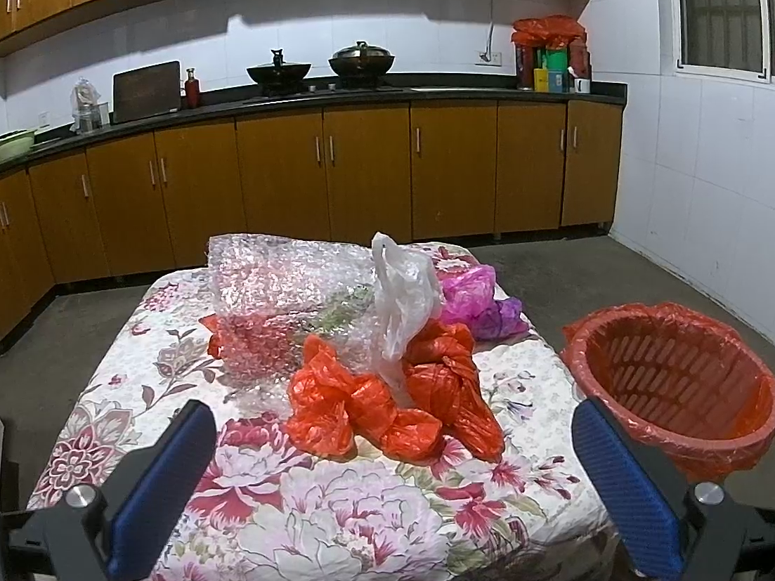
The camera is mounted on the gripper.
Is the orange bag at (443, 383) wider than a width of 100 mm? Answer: no
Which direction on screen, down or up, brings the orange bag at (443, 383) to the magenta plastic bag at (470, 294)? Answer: up
